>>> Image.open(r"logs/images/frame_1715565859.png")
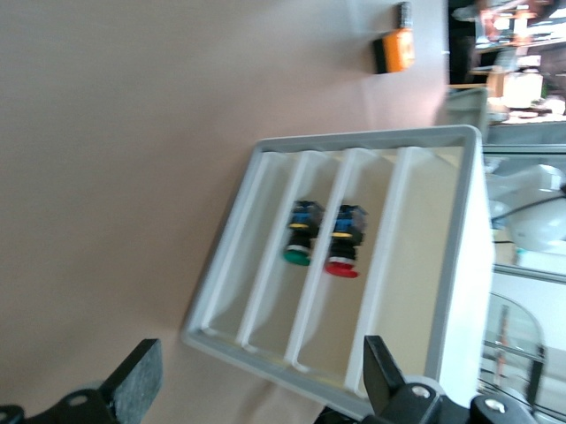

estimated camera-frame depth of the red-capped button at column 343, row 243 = 378 millimetres
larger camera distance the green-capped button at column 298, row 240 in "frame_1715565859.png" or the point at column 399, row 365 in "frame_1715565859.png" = the green-capped button at column 298, row 240 in "frame_1715565859.png"
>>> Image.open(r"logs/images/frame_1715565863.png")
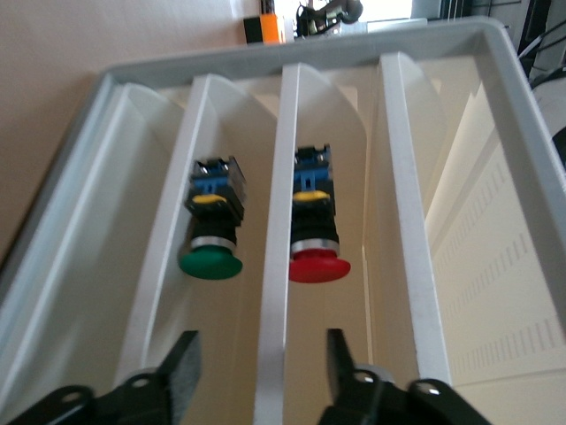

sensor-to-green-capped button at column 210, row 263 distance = 201 millimetres
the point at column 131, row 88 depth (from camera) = 263 millimetres
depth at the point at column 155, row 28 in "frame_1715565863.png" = 348 millimetres
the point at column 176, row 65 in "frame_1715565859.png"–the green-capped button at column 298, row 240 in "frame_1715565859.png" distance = 244 millimetres
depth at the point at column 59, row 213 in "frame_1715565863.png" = 209 millimetres
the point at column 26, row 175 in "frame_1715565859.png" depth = 279 millimetres
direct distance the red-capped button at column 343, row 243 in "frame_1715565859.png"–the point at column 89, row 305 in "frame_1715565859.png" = 265 millimetres
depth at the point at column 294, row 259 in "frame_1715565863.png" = 183 millimetres
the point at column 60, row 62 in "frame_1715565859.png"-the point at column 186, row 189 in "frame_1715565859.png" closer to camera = the point at column 60, row 62 in "frame_1715565859.png"
